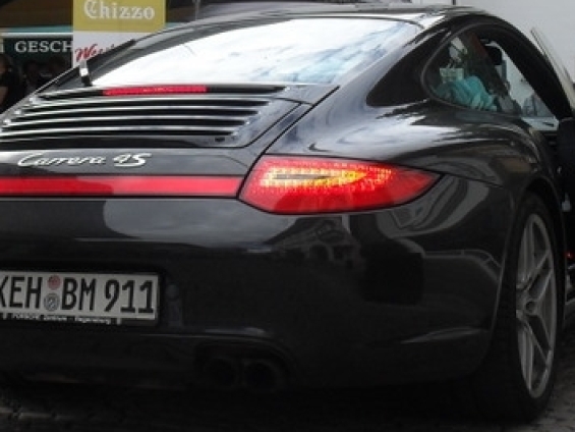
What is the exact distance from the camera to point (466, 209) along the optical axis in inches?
161

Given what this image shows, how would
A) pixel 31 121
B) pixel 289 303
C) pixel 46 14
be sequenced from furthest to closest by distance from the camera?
pixel 46 14 > pixel 31 121 > pixel 289 303

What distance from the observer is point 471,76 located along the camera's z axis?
4934 millimetres

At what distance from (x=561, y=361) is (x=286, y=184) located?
2304 mm

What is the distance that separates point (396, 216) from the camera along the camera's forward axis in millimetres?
3865

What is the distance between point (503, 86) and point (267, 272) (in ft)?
6.00

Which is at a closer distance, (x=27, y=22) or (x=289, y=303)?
(x=289, y=303)

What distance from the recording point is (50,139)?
4.26 meters

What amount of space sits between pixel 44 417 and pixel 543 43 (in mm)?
2806

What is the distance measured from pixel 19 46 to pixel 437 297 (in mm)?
27516

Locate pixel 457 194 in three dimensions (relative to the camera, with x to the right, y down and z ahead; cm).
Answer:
(49, -6, 408)

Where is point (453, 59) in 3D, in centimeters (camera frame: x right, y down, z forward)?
(57, -53, 486)

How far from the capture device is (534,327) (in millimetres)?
4595

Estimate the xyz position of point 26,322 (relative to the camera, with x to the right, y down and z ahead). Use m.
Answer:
(-0.73, 0.30, 4.00)

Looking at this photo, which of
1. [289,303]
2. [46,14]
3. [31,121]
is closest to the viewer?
[289,303]

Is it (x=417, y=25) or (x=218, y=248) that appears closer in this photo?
(x=218, y=248)

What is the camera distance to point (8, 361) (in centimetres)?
407

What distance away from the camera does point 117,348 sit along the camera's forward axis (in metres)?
3.91

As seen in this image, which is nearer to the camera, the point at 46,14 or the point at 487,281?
the point at 487,281

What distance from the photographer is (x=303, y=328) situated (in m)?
3.75

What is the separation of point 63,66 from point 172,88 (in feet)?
72.9

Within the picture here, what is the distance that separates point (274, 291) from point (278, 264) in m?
0.07

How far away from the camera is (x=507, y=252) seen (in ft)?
14.0
